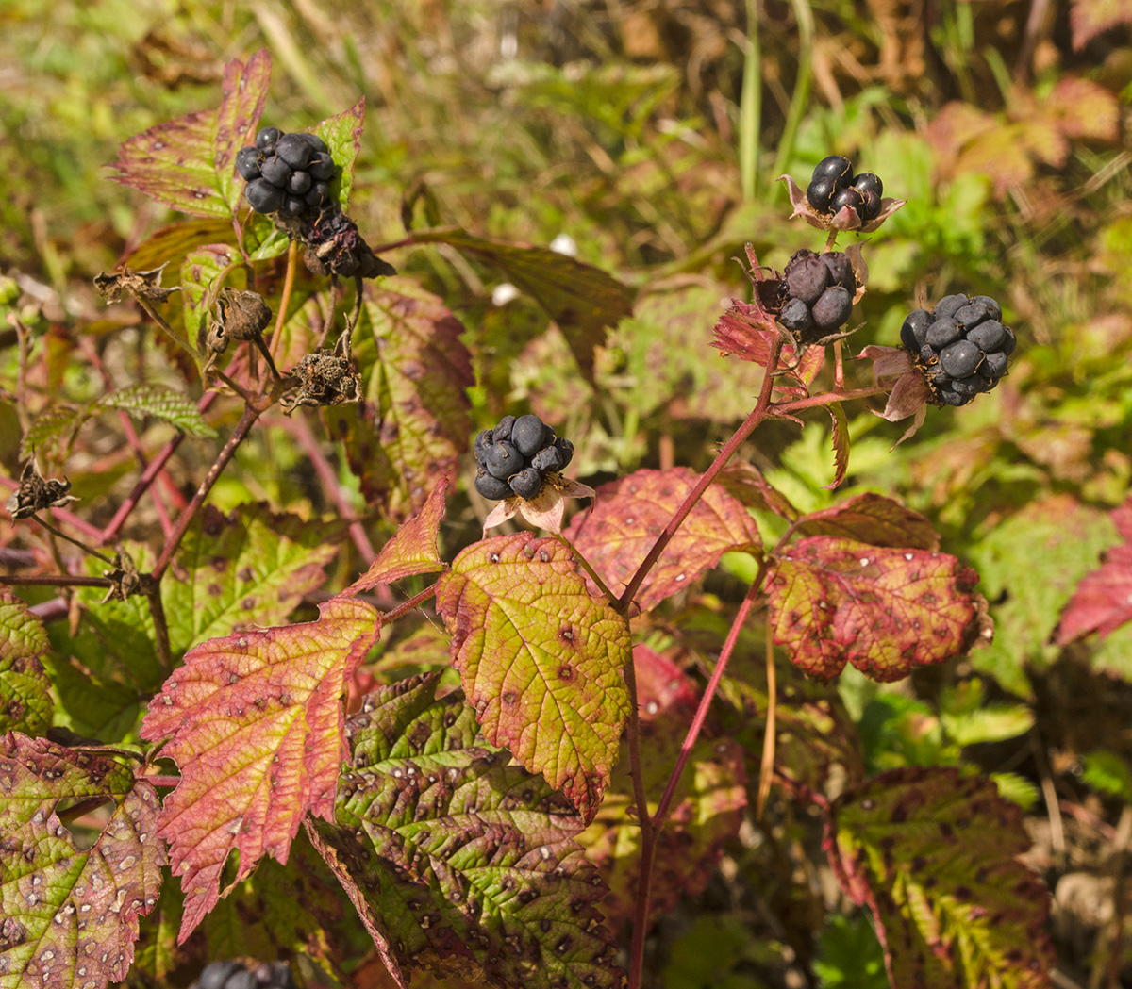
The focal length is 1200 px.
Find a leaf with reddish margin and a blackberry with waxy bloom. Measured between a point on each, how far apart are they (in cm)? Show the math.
Leaf with reddish margin: at (253, 742), depth ≈ 15.6 cm
Blackberry with waxy bloom: at (958, 346), depth ≈ 15.2 cm
Gap across the image ≈ 10.4 cm
Depth gap = 15.6 - 15.2 = 0.4 cm
Straight-line distance = √(gap across the image² + depth gap²) = √(10.4² + 0.4²) = 10.4 cm
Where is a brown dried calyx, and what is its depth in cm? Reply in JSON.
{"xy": [324, 378], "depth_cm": 16.6}
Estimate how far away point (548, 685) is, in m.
0.156
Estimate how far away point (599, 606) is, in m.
0.159
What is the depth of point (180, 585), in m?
0.223
